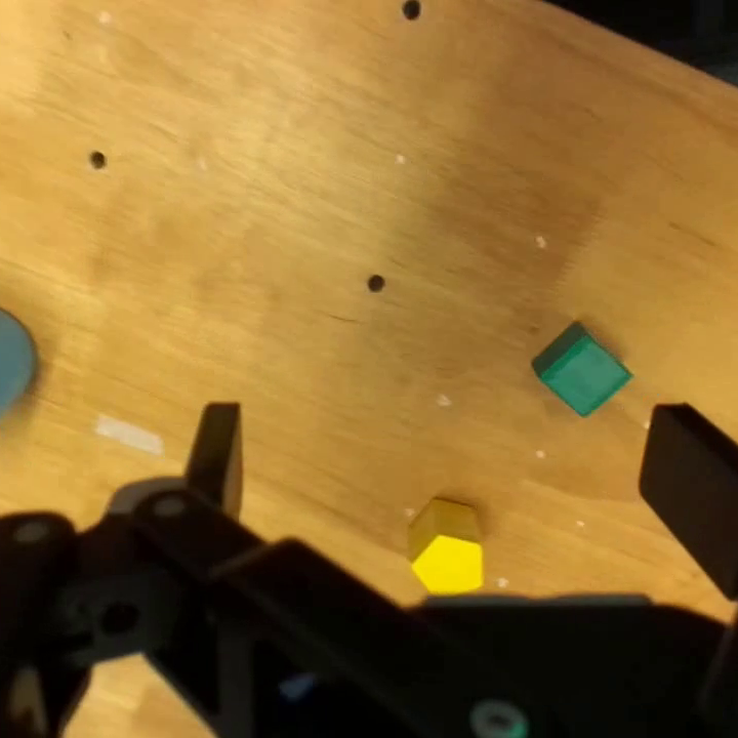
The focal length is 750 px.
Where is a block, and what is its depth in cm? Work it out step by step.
Pixel: (579, 370)
Endpoints: (552, 342), (608, 398)
Apparent size = √((608 − 552)² + (398 − 342)²) = 79 px
True size ≈ 3.9 cm
Distance = focal length × true size ÷ apparent size = 750 × 3.9 ÷ 79 = 37.0 cm
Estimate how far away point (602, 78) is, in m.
0.354
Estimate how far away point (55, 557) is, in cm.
10.1
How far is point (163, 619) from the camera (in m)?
0.116
